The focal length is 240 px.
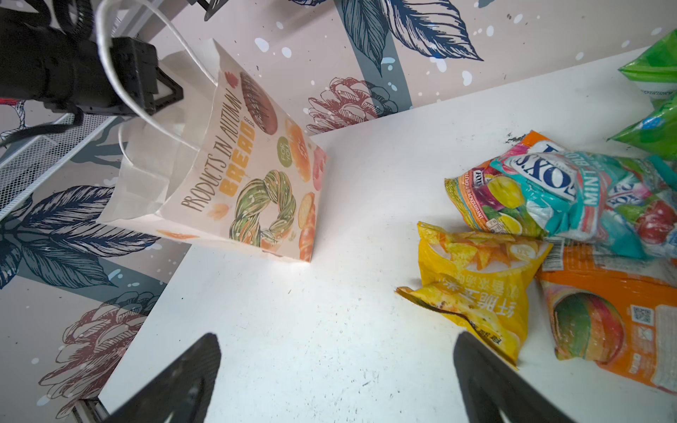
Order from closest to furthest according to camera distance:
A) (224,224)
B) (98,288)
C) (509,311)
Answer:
(509,311)
(224,224)
(98,288)

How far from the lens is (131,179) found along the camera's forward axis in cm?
31.4

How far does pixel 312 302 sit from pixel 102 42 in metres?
0.38

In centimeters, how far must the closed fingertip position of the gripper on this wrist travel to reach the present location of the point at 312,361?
28.5

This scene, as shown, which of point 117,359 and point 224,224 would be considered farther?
point 117,359

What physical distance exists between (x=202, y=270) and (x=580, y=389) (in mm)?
672

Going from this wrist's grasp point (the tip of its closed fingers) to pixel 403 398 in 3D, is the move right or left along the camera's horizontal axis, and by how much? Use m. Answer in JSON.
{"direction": "right", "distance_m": 0.074}

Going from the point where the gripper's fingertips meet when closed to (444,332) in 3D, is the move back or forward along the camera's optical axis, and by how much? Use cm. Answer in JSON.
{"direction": "forward", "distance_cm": 18.1}

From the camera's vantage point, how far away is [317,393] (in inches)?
12.06

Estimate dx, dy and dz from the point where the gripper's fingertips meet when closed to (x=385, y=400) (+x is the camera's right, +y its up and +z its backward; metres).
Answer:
(0.055, -0.154, -0.173)

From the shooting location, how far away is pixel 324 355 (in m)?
0.33

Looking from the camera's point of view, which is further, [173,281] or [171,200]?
[173,281]

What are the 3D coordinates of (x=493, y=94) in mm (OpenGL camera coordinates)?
(289, 197, -440)

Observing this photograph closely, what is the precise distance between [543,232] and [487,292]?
9.7cm

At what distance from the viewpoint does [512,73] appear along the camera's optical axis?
1.438 feet

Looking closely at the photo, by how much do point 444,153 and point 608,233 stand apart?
24.5 centimetres

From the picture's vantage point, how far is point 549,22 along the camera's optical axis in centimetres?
37.3

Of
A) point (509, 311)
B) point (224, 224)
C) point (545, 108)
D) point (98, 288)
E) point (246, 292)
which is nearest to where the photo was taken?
point (509, 311)

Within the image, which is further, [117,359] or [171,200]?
[117,359]

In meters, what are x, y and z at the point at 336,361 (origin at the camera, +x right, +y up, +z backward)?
(-0.002, -0.192, -0.317)

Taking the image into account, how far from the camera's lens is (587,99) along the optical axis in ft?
1.13

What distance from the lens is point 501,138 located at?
381 millimetres

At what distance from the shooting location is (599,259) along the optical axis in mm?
214

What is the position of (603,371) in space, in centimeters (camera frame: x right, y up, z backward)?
(22.9, -13.2, -20.4)

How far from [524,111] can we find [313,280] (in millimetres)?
436

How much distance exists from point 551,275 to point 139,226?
1.417 feet

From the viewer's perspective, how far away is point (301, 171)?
414 millimetres
